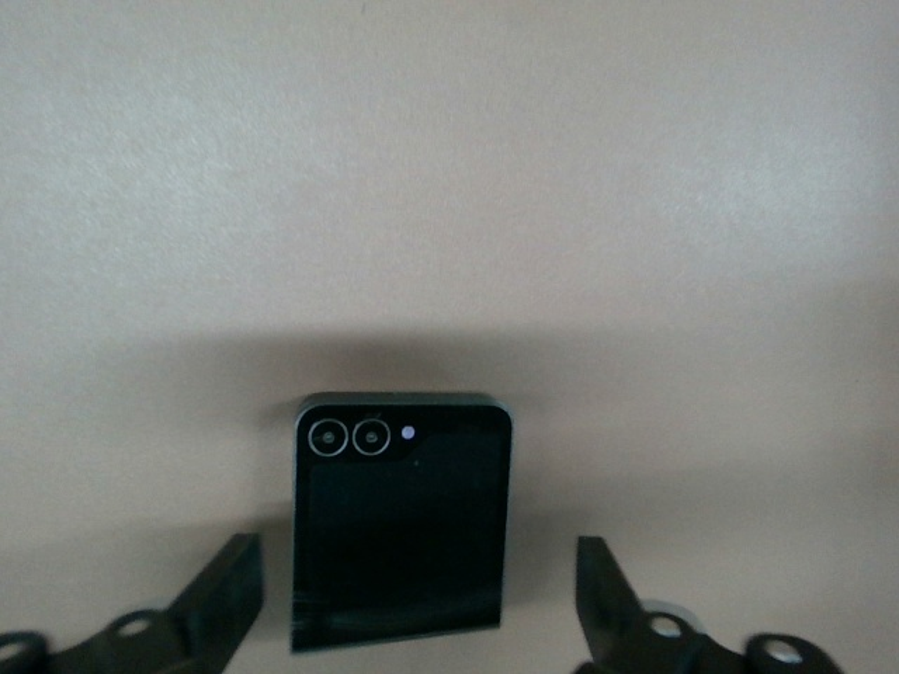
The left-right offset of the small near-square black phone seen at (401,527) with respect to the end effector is 0.6 cm left.
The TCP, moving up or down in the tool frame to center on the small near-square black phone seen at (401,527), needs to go 0.4 cm up.
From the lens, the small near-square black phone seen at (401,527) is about 17.1 cm away.
